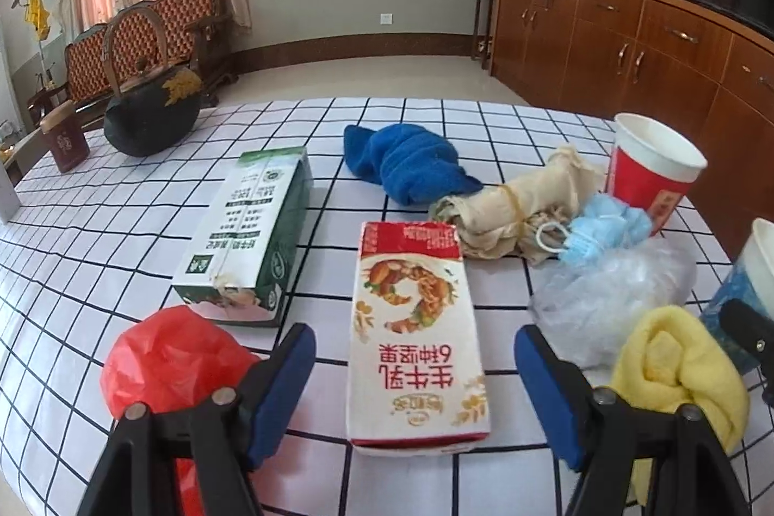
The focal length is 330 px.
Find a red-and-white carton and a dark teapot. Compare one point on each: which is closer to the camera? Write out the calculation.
Red-and-white carton: pixel (416, 329), depth ≈ 12.9 cm
Dark teapot: pixel (149, 117), depth ≈ 26.8 cm
Comparison: 12.9 < 26.8
Closer: red-and-white carton
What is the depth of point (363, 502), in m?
0.105
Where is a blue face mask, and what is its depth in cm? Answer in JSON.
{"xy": [606, 226], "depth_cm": 16.7}
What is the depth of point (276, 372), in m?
0.082
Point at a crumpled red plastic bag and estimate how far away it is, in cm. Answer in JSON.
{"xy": [166, 362], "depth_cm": 9.3}
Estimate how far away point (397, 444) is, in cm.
9.8
